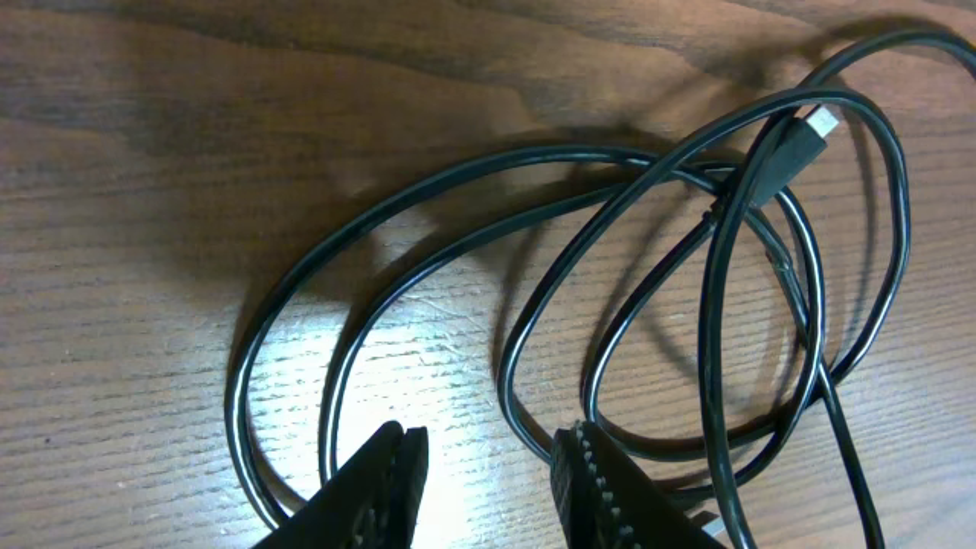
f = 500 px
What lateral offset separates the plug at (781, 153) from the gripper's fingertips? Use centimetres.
right: 7.7 centimeters
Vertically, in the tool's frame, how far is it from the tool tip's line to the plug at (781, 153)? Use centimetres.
up: 4.4 centimeters
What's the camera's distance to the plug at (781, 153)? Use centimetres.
12.9 centimeters
